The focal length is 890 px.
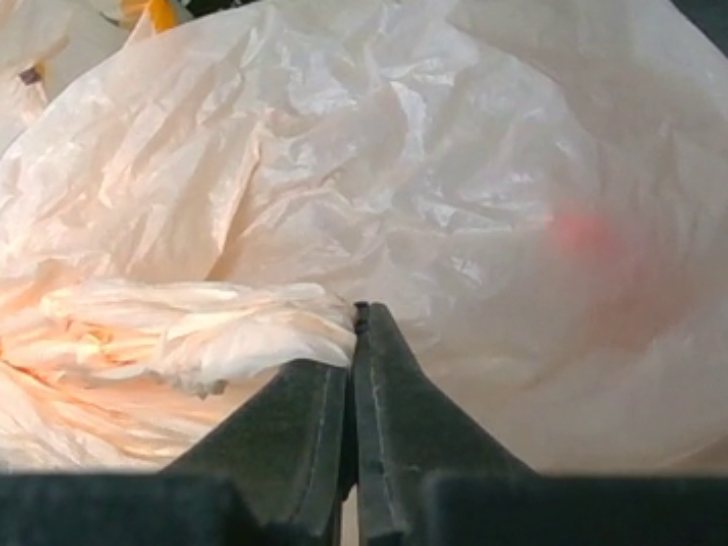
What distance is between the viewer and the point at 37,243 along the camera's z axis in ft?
0.58

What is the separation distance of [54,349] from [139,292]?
0.02m

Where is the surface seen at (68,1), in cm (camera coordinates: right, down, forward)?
(-7.5, -6.9, 21.9)

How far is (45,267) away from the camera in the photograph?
0.568ft

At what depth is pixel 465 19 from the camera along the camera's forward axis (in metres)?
0.21

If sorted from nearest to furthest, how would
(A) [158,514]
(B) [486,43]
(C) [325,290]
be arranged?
(A) [158,514] < (C) [325,290] < (B) [486,43]

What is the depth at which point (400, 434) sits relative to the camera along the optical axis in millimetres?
90

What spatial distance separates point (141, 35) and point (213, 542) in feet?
0.60

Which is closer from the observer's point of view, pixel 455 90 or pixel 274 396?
pixel 274 396

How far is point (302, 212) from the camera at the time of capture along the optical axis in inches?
6.96

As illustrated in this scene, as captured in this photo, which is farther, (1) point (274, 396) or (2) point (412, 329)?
(2) point (412, 329)

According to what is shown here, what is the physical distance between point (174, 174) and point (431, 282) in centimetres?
5.7

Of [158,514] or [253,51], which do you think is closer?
[158,514]

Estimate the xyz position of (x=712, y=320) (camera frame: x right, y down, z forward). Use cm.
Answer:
(7.9, 1.1, 20.1)

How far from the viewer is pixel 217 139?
7.26 inches

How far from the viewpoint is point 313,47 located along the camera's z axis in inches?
7.83

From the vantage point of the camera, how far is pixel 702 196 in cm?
20.2

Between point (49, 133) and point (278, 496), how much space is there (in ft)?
0.44

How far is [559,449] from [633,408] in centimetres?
2.1

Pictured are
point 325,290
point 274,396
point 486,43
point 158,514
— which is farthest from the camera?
point 486,43

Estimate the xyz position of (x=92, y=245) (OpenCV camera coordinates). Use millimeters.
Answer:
(-53, -6, 174)

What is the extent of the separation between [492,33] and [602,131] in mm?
37

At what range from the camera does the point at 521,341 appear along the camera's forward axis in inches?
6.94
